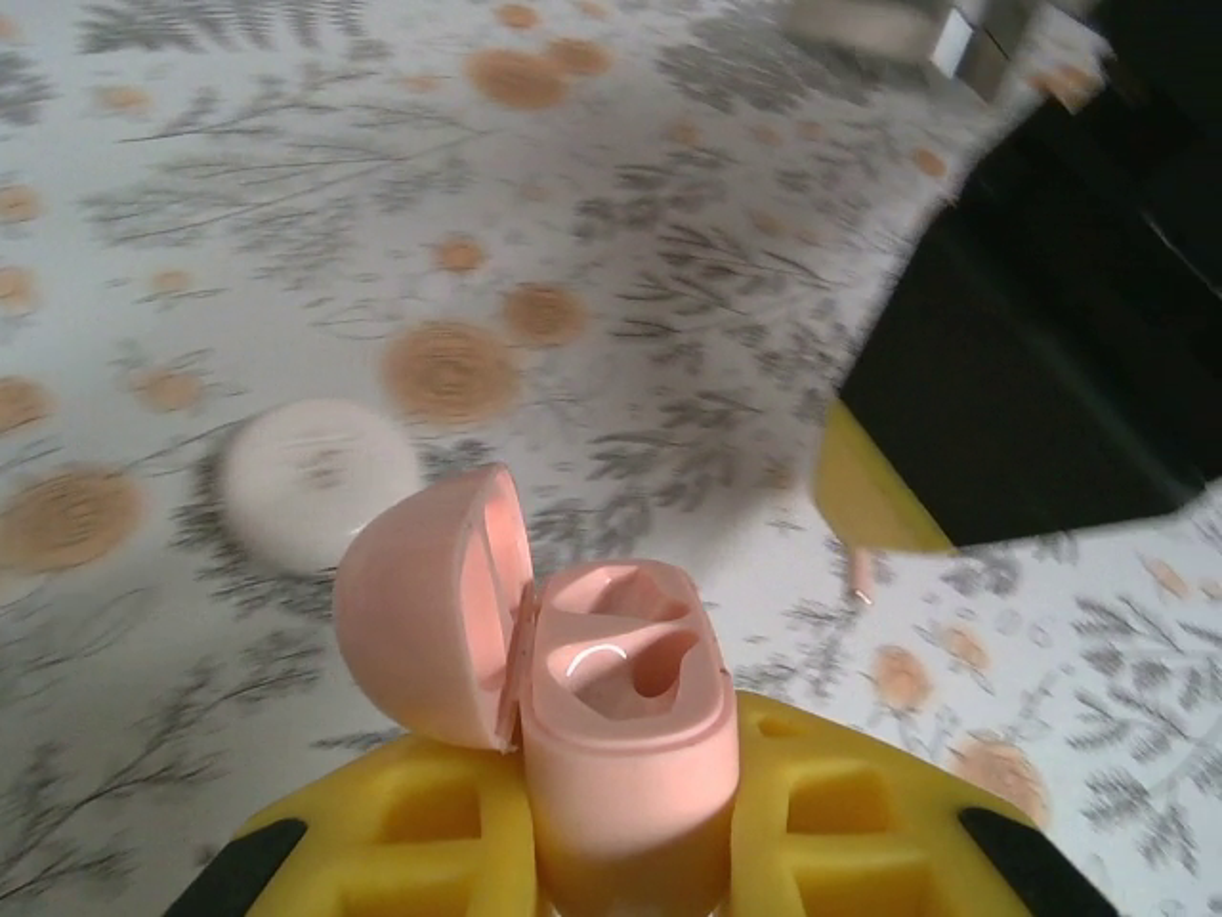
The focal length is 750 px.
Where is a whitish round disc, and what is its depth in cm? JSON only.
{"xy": [314, 480], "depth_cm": 17.9}
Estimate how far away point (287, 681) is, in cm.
17.3
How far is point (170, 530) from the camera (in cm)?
18.5
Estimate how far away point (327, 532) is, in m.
0.17
